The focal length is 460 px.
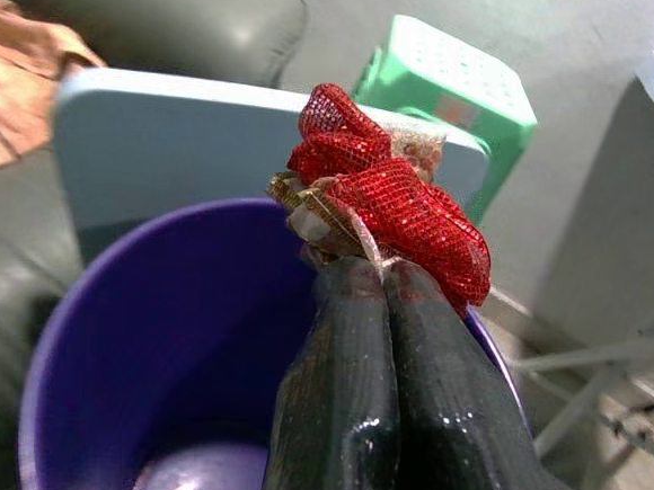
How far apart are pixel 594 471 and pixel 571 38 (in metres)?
0.945

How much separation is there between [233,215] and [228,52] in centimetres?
38.1

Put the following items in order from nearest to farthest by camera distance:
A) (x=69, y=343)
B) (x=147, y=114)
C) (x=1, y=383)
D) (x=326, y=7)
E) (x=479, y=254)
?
(x=479, y=254)
(x=69, y=343)
(x=147, y=114)
(x=1, y=383)
(x=326, y=7)

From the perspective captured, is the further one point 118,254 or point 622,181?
point 622,181

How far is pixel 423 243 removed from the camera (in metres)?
0.103

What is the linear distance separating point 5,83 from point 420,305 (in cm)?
62.8

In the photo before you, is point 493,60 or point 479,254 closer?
point 479,254

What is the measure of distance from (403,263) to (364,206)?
15 mm

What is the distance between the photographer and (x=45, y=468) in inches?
7.84

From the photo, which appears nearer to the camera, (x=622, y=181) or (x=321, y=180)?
(x=321, y=180)

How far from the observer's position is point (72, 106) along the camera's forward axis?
28.5 cm

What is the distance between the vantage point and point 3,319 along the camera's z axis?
0.372 metres

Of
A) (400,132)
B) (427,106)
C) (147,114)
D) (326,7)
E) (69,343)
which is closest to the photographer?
(400,132)

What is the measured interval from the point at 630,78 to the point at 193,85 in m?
0.880

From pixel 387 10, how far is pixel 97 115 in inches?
31.38

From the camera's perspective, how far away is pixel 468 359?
0.063 m

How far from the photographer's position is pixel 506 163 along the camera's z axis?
2.339 feet

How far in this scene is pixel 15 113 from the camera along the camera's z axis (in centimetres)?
52.0

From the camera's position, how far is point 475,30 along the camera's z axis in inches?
35.24

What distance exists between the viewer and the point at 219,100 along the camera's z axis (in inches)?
12.28

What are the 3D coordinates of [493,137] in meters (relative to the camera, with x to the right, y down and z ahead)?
(0.254, -0.164, 0.689)

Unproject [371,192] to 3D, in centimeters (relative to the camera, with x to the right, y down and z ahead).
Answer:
(1.0, -1.2, 10.4)

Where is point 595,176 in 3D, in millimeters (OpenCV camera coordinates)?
(577, -148, 959)
